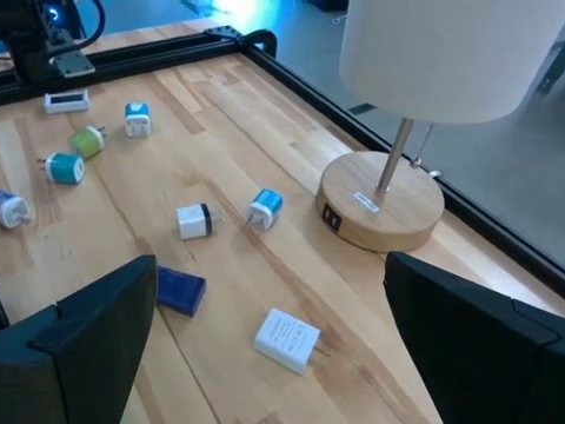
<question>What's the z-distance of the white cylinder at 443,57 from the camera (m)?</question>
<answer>0.263</answer>
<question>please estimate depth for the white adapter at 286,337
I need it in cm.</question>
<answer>32.1</answer>
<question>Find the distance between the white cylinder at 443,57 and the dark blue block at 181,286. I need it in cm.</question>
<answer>27.9</answer>
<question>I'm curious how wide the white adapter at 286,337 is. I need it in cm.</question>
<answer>4.6</answer>
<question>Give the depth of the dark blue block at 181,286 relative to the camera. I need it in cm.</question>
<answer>35.7</answer>
